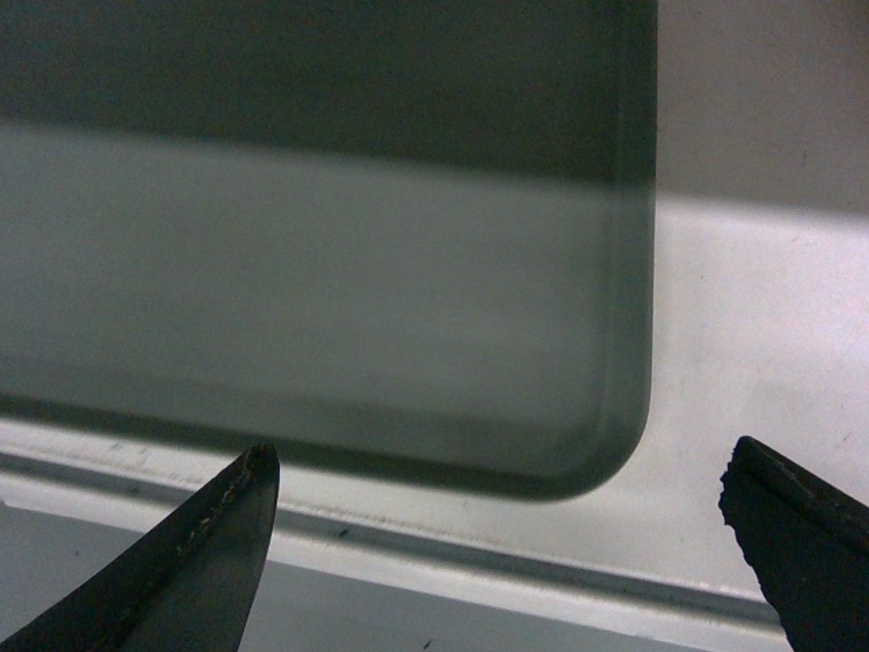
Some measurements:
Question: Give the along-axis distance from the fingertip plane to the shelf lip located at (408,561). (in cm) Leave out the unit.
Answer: 2.9

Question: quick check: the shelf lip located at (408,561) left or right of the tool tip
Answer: left

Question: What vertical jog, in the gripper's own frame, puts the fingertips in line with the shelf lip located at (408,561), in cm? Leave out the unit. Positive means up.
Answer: -6.8

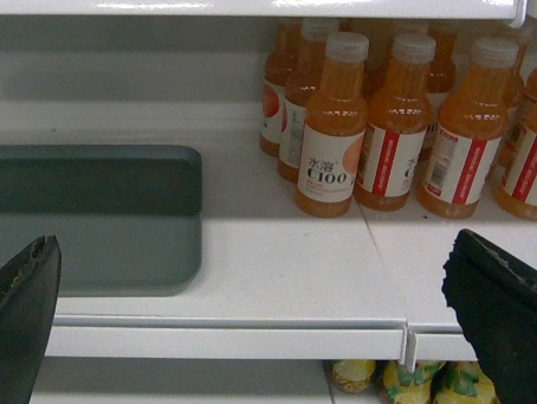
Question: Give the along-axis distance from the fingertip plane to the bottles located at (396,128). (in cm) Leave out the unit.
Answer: 35.3

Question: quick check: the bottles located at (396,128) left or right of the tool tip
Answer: right

